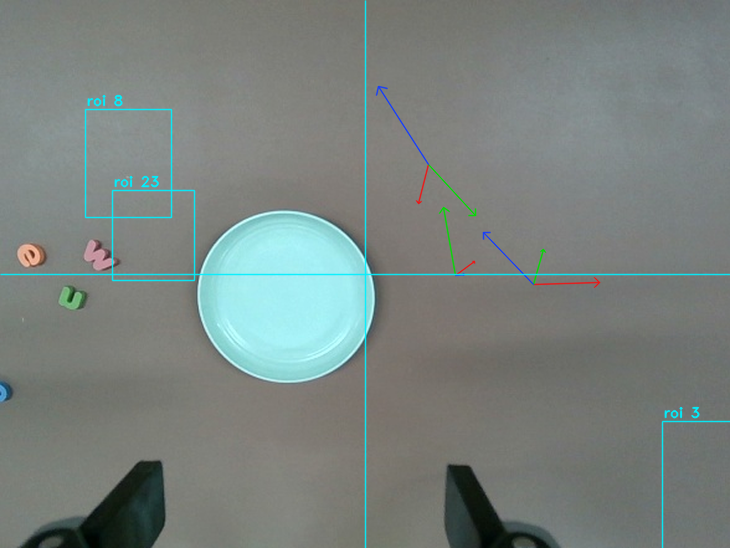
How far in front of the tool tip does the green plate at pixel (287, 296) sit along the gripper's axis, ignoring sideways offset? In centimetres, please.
About 40.1 centimetres, forward only.
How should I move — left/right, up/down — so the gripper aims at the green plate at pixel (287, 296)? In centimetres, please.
Shift 4.7 centimetres to the left and 1.8 centimetres up.
